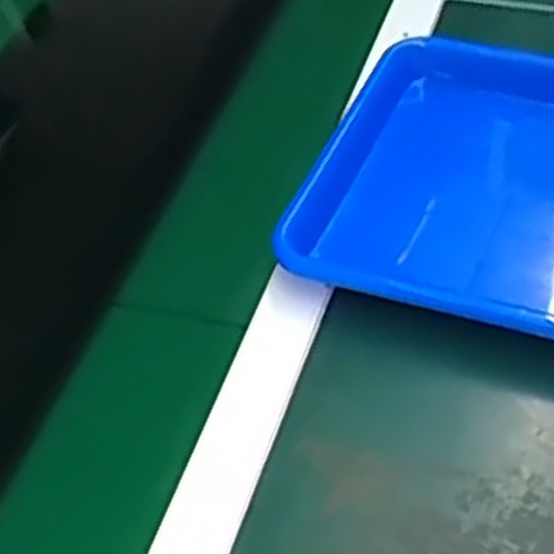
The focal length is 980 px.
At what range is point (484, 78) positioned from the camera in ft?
2.331

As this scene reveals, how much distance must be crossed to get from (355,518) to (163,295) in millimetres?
207

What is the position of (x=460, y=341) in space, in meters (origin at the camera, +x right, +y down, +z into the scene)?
(0.106, 0.037, 0.563)

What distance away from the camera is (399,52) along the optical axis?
0.728 m

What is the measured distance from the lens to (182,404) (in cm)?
56.1

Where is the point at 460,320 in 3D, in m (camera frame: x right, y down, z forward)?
(0.106, 0.025, 0.560)

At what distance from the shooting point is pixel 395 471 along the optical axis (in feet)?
1.698

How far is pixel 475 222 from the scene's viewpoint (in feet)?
2.076

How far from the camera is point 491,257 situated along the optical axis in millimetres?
604

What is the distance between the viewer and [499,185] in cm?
65.8

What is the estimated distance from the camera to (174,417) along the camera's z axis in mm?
557

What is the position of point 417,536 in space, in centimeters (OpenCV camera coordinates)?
(7.2, 13.4, 49.1)

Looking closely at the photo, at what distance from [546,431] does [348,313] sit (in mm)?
137

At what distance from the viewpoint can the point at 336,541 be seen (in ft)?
1.621
